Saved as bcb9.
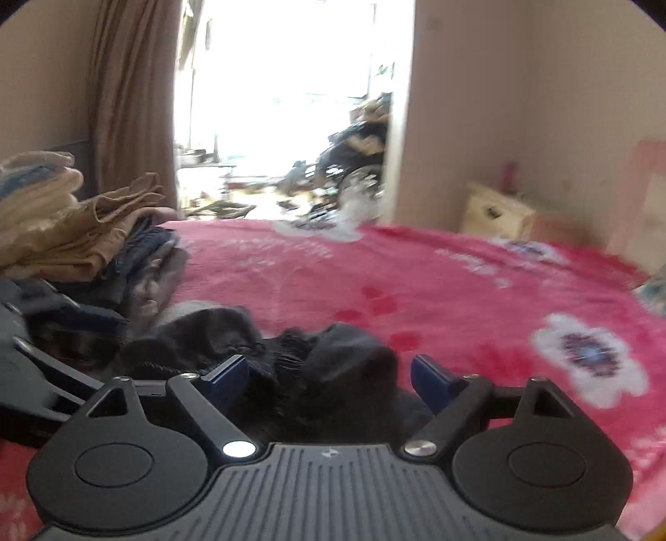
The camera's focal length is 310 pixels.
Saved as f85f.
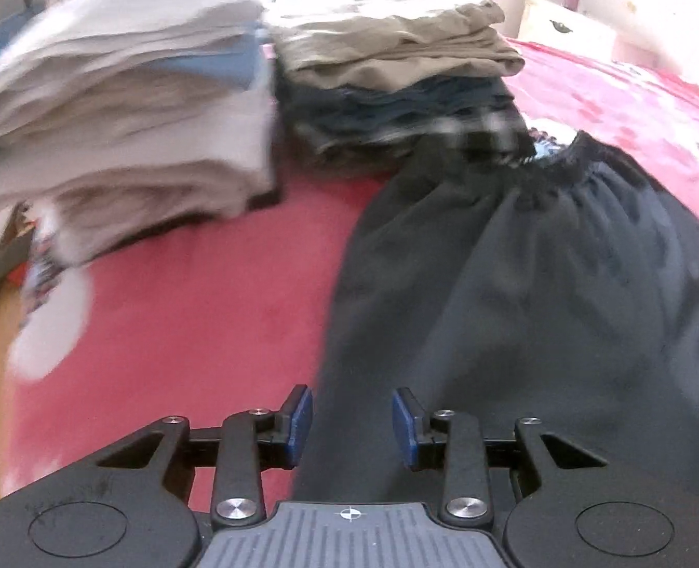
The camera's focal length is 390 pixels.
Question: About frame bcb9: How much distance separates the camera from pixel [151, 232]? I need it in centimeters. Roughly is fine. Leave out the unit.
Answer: 34

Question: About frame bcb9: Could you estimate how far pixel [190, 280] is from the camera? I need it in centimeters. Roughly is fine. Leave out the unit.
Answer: 41

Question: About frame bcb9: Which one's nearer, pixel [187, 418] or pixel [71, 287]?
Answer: pixel [187, 418]

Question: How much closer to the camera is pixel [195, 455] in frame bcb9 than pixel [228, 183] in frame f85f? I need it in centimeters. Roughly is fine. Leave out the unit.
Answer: 24

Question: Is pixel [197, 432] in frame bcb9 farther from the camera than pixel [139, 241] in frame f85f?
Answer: no

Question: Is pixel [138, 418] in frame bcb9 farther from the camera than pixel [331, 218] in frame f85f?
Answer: no

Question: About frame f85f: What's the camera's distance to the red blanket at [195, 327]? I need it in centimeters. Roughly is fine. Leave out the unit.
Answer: 25

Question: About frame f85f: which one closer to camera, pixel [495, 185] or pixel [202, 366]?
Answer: pixel [202, 366]

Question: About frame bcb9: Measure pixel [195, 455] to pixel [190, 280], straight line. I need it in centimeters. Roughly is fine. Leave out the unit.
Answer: 40

